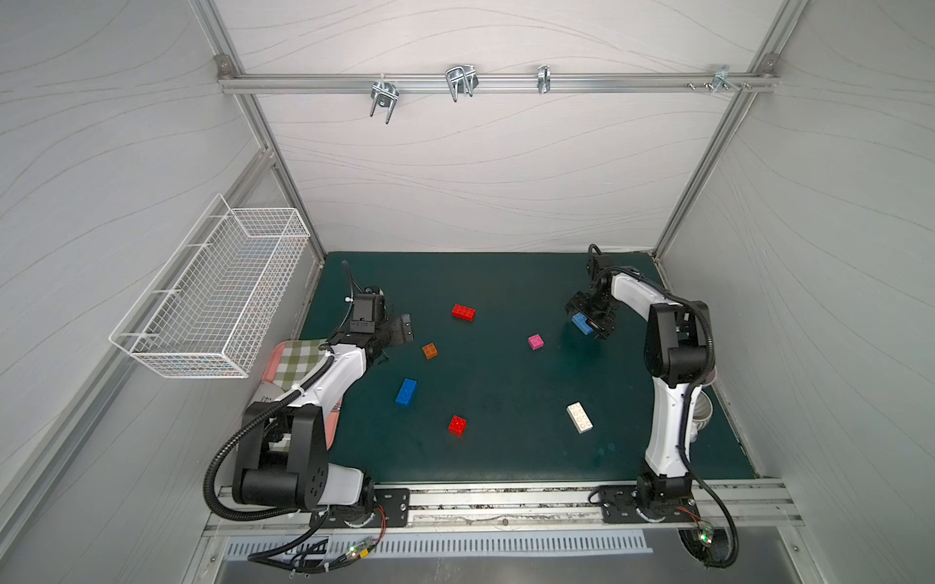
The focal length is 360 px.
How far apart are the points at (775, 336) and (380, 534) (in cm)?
95.1
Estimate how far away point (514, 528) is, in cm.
72.9
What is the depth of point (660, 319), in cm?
59.7
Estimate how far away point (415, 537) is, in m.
0.719
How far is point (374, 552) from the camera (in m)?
0.702
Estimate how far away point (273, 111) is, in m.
0.883
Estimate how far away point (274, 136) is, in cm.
93.1
